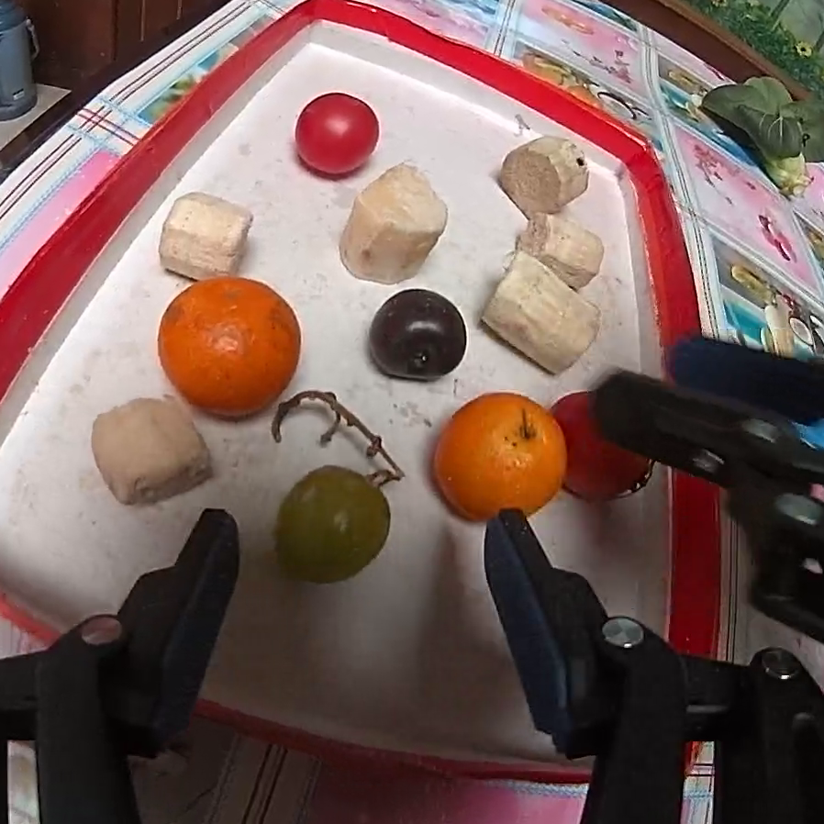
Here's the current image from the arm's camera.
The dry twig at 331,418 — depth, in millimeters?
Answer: 154 millimeters.
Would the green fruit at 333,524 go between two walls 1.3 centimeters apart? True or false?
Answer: false
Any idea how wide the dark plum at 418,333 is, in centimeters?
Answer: About 2.8 centimeters.
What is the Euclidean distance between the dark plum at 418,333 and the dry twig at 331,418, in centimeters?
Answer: My estimate is 3.3 centimeters.
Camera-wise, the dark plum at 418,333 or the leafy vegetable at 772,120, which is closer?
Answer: The dark plum.
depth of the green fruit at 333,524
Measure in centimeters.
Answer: 11.7 centimeters, roughly.
